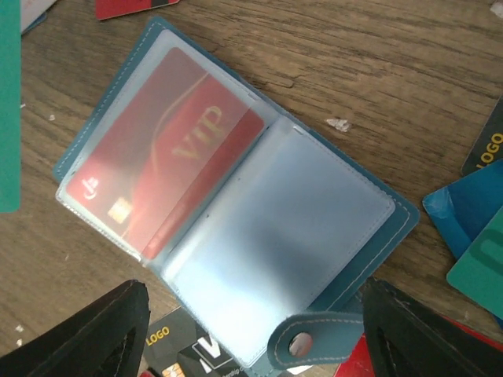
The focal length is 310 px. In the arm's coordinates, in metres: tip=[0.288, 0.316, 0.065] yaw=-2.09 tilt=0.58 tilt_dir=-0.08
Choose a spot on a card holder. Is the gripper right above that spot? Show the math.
Card holder: at (301, 250)
Spot straight below the gripper: (278, 275)
Offset right in the picture ≈ 0.010 m
Offset up in the picture ≈ 0.011 m
Picture right, in the arm's axes = (cos(yaw), sin(yaw)) = (cos(-2.09), sin(-2.09)) = (-0.496, -0.868)
Picture up, in the arm's axes = (-sin(yaw), cos(yaw)) = (0.868, -0.496)
Move = offset right * picture right + offset up * picture up = 0.010 * (-0.496, -0.868) + 0.011 * (0.868, -0.496) = (0.005, -0.014) m
New position = tip + move = (0.288, 0.316) + (0.005, -0.014) = (0.293, 0.302) m
Distance to move = sqrt(0.005^2 + (-0.014)^2) = 0.015 m
Lined up (within 0.02 m)? 0.015 < 0.02, so yes
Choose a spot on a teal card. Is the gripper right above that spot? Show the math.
Teal card: at (475, 275)
Spot straight below the gripper: (278, 275)
Offset right in the picture ≈ 0.076 m
Offset up in the picture ≈ 0.003 m
Picture right, in the arm's axes = (cos(yaw), sin(yaw)) = (cos(-2.09), sin(-2.09)) = (-0.496, -0.868)
Picture up, in the arm's axes = (-sin(yaw), cos(yaw)) = (0.868, -0.496)
Move = offset right * picture right + offset up * picture up = 0.076 * (-0.496, -0.868) + 0.003 * (0.868, -0.496) = (-0.035, -0.067) m
New position = tip + move = (0.288, 0.316) + (-0.035, -0.067) = (0.253, 0.249) m
Distance to move = sqrt((-0.035)^2 + (-0.067)^2) = 0.076 m
Lined up (within 0.02 m)? 0.076 >= 0.02, so no
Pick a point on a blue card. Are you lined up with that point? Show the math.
Blue card: at (460, 208)
Spot straight below the gripper: (278, 275)
Offset right in the picture ≈ 0.072 m
Offset up in the picture ≈ 0.029 m
Picture right, in the arm's axes = (cos(yaw), sin(yaw)) = (cos(-2.09), sin(-2.09)) = (-0.496, -0.868)
Picture up, in the arm's axes = (-sin(yaw), cos(yaw)) = (0.868, -0.496)
Move = offset right * picture right + offset up * picture up = 0.072 * (-0.496, -0.868) + 0.029 * (0.868, -0.496) = (-0.011, -0.077) m
New position = tip + move = (0.288, 0.316) + (-0.011, -0.077) = (0.277, 0.239) m
Distance to move = sqrt((-0.011)^2 + (-0.077)^2) = 0.078 m
Lined up (within 0.02 m)? 0.078 >= 0.02, so no
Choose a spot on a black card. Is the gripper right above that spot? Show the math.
Black card: at (486, 151)
Spot straight below the gripper: (278, 275)
Offset right in the picture ≈ 0.082 m
Offset up in the picture ≈ 0.052 m
Picture right, in the arm's axes = (cos(yaw), sin(yaw)) = (cos(-2.09), sin(-2.09)) = (-0.496, -0.868)
Picture up, in the arm's axes = (-sin(yaw), cos(yaw)) = (0.868, -0.496)
Move = offset right * picture right + offset up * picture up = 0.082 * (-0.496, -0.868) + 0.052 * (0.868, -0.496) = (0.004, -0.097) m
New position = tip + move = (0.288, 0.316) + (0.004, -0.097) = (0.292, 0.219) m
Distance to move = sqrt(0.004^2 + (-0.097)^2) = 0.097 m
Lined up (within 0.02 m)? 0.097 >= 0.02, so no
